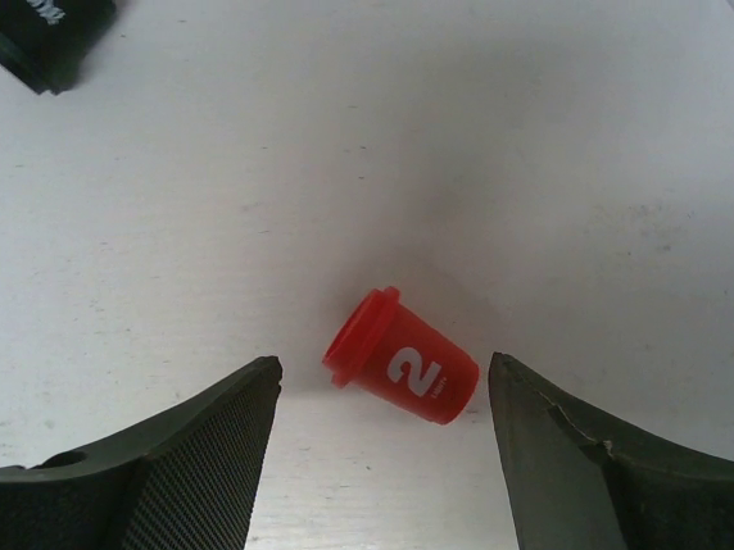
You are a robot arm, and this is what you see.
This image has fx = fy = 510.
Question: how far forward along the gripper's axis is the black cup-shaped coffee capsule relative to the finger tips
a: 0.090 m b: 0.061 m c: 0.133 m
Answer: a: 0.090 m

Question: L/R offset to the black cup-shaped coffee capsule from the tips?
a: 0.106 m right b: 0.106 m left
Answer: b: 0.106 m left

